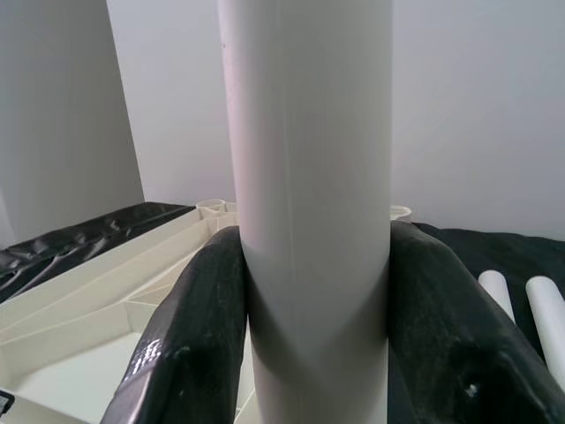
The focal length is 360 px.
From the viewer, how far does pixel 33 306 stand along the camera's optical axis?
0.33 metres

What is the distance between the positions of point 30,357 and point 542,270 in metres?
0.53

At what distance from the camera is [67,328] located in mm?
310

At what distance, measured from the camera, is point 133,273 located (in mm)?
427

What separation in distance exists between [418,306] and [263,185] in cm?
3.7

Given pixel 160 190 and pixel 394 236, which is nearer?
pixel 394 236

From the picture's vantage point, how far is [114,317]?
1.092 ft

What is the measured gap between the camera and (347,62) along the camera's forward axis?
6.4 centimetres

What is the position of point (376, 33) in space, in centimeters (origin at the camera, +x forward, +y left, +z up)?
(6.5, -1.7, 3.2)

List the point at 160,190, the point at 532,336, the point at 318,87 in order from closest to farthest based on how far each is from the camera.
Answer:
the point at 318,87 → the point at 532,336 → the point at 160,190

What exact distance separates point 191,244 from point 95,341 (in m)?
0.21

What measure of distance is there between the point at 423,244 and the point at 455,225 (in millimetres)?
534

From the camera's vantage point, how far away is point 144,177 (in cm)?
82.3

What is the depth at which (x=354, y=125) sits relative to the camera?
6.6 centimetres

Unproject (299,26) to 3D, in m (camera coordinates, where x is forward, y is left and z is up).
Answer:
(0.062, -0.003, 0.031)

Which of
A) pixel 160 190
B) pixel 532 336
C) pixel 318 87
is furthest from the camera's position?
pixel 160 190

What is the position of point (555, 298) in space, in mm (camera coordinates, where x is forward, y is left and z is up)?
(312, -242, -80)

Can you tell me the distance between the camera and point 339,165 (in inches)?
2.60

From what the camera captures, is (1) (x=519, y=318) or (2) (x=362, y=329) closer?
(2) (x=362, y=329)

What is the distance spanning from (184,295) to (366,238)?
0.119 ft

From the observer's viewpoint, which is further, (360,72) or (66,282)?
(66,282)

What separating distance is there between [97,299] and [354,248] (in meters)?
0.38

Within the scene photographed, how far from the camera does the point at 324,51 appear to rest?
6.3cm
